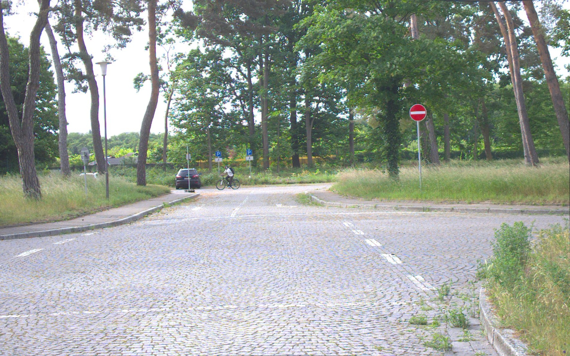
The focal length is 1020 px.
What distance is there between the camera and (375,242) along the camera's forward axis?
61.1 feet

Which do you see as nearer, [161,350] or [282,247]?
[161,350]

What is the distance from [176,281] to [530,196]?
19.6m

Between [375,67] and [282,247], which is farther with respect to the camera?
[375,67]

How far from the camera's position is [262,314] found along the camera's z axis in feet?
33.6

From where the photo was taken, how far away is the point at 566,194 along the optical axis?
3012cm

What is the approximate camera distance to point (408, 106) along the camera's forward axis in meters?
40.7

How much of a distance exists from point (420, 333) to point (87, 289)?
5.14 m

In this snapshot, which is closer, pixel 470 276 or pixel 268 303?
pixel 268 303

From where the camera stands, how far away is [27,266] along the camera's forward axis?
15.9 meters

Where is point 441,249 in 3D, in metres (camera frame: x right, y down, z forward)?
(2.62, 1.24, 16.84)

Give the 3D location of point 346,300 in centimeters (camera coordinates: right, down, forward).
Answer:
(68, 136, 1104)

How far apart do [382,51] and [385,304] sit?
29.8 metres

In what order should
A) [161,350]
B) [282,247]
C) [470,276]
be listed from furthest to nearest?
[282,247] → [470,276] → [161,350]

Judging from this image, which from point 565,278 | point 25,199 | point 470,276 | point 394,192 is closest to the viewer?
point 565,278

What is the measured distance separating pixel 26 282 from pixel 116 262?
8.71ft

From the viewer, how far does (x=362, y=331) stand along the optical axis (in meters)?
9.08

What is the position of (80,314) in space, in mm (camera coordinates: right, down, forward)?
(-2114, 1447, 10599)

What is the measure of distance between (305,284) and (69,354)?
4704 millimetres

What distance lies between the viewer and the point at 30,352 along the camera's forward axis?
332 inches

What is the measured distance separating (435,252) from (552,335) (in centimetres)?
902

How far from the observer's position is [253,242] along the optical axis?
19142 mm

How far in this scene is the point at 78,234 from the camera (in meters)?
23.8
